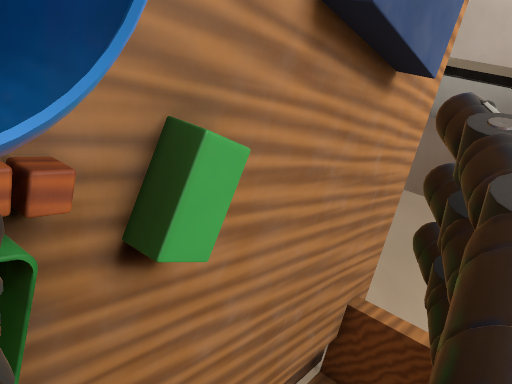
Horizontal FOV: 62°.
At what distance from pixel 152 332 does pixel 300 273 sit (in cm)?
23.8

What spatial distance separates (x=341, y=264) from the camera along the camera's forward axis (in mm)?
637

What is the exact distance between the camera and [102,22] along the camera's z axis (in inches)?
3.24

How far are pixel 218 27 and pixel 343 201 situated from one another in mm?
337

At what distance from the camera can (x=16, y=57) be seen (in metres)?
0.090

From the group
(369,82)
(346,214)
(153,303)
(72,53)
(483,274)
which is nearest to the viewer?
(483,274)

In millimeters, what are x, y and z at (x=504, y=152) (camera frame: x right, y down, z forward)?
(52, -8, 88)

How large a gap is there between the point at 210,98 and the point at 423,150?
3.516ft

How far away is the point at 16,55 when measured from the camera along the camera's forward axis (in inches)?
3.55

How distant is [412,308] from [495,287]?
233.9 centimetres

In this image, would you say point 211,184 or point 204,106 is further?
point 204,106

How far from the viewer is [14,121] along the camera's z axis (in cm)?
7.3

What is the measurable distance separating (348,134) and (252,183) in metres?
0.178

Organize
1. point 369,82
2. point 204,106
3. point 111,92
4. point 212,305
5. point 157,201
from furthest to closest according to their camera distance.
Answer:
point 369,82 → point 212,305 → point 204,106 → point 157,201 → point 111,92

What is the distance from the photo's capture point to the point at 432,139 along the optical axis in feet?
3.951

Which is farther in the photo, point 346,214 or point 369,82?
point 346,214

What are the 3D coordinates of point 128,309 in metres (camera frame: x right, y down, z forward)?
(-0.087, 0.080, 0.289)

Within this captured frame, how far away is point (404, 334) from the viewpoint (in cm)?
69.1

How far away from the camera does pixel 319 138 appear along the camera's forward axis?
0.431 metres

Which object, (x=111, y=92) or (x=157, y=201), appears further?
(x=157, y=201)

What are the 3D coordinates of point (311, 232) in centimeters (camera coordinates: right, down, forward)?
(6.5, 4.8, 50.0)

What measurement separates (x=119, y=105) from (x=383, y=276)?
2.222 meters

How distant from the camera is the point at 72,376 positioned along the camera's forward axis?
26.9 cm
